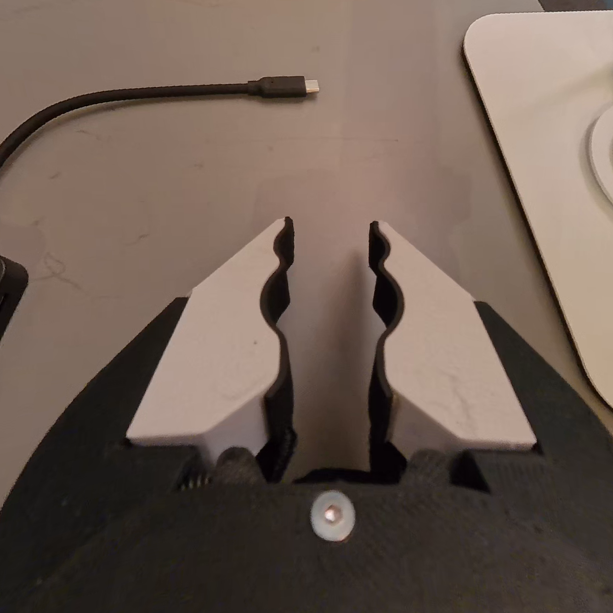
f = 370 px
* **range the point at (180, 3) to the point at (333, 364) (centimeters):** 20.3
* **the point at (63, 270)–the point at (41, 117) distance (centimeters):** 7.0
* **the point at (63, 270) z-depth (centimeters):** 15.5
* **closest between the point at (159, 24) and the point at (333, 364):** point at (333, 364)
* **depth reading for the point at (41, 117) (centimeters):** 16.0
* **the point at (372, 331) camera range (centimeters):** 15.6
* **sensor-to-point at (180, 3) distance (centimeters):** 18.4
